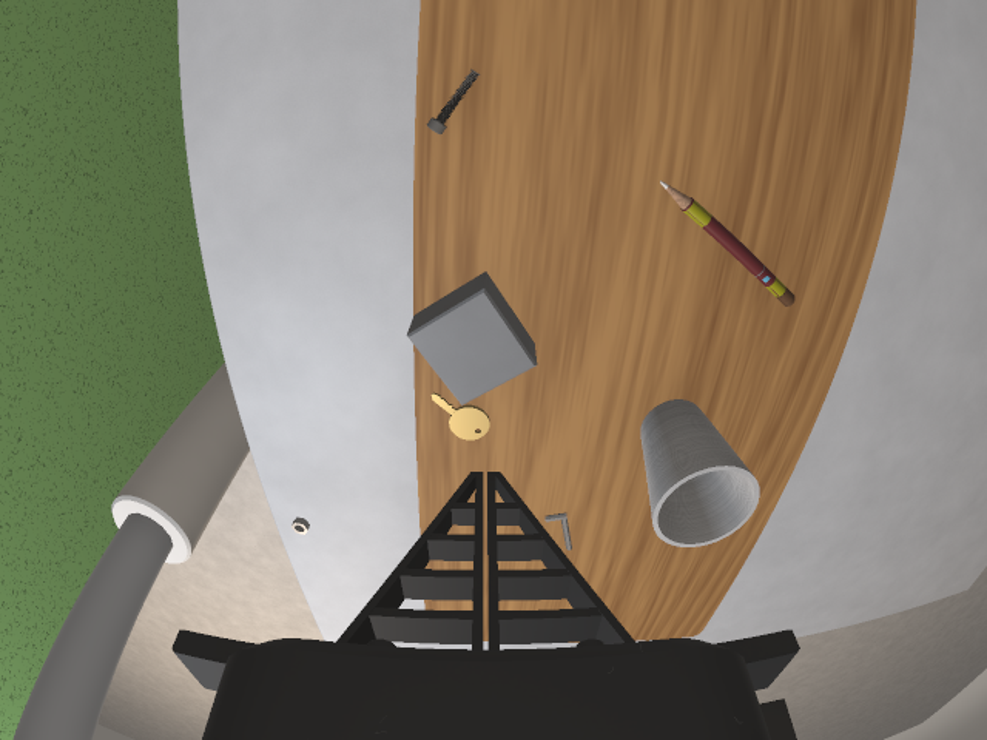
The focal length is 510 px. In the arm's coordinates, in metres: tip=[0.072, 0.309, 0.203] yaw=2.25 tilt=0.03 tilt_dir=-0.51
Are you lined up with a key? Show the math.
Key: pixel (464, 420)
Going straight down, the gripper lands at: (494, 281)
Error right in the image ≈ -0.018 m
Error up in the image ≈ -0.092 m
Image right, in the arm's axes = (cos(yaw), sin(yaw)) = (cos(2.25), sin(2.25)) = (-0.628, 0.778)
Image up, in the arm's axes = (-sin(yaw), cos(yaw)) = (-0.778, -0.628)
Move = error right * image right + error up * image up = -0.018 * (-0.628, 0.778) + (-0.092) * (-0.778, -0.628) = (0.083, 0.044) m
Target = tip + move = (0.072, 0.309) + (0.083, 0.044) = (0.155, 0.353) m
Distance to move = sqrt(0.083^2 + 0.044^2) = 0.094 m
Lined up (within 0.02 m)? 0.094 >= 0.02, so no
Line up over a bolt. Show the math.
Bolt: pixel (449, 107)
Going straight down, the gripper lands at: (494, 281)
Error right in the image ≈ -0.022 m
Error up in the image ≈ 0.096 m
Image right, in the arm's axes = (cos(yaw), sin(yaw)) = (cos(2.25), sin(2.25)) = (-0.628, 0.778)
Image up, in the arm's axes = (-sin(yaw), cos(yaw)) = (-0.778, -0.628)
Move = error right * image right + error up * image up = -0.022 * (-0.628, 0.778) + 0.096 * (-0.778, -0.628) = (-0.061, -0.077) m
Target = tip + move = (0.072, 0.309) + (-0.061, -0.077) = (0.011, 0.232) m
Distance to move = sqrt((-0.061)^2 + (-0.077)^2) = 0.098 m
Lined up already (within 0.02 m)? 0.098 >= 0.02, so no
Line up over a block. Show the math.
Block: pixel (472, 339)
Going straight down, the gripper lands at: (494, 281)
Error right in the image ≈ -0.010 m
Error up in the image ≈ -0.022 m
Image right, in the arm's axes = (cos(yaw), sin(yaw)) = (cos(2.25), sin(2.25)) = (-0.628, 0.778)
Image up, in the arm's axes = (-sin(yaw), cos(yaw)) = (-0.778, -0.628)
Move = error right * image right + error up * image up = -0.010 * (-0.628, 0.778) + (-0.022) * (-0.778, -0.628) = (0.023, 0.006) m
Target = tip + move = (0.072, 0.309) + (0.023, 0.006) = (0.095, 0.315) m
Distance to move = sqrt(0.023^2 + 0.006^2) = 0.024 m
Lined up already (within 0.02 m)? 0.024 >= 0.02, so no
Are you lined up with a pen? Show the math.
Pen: pixel (731, 244)
Going straight down, the gripper lands at: (494, 281)
Error right in the image ≈ 0.132 m
Error up in the image ≈ 0.032 m
Image right, in the arm's axes = (cos(yaw), sin(yaw)) = (cos(2.25), sin(2.25)) = (-0.628, 0.778)
Image up, in the arm's axes = (-sin(yaw), cos(yaw)) = (-0.778, -0.628)
Move = error right * image right + error up * image up = 0.132 * (-0.628, 0.778) + 0.032 * (-0.778, -0.628) = (-0.108, 0.083) m
Target = tip + move = (0.072, 0.309) + (-0.108, 0.083) = (-0.036, 0.392) m
Distance to move = sqrt((-0.108)^2 + 0.083^2) = 0.136 m
Lined up (within 0.02 m)? 0.136 >= 0.02, so no
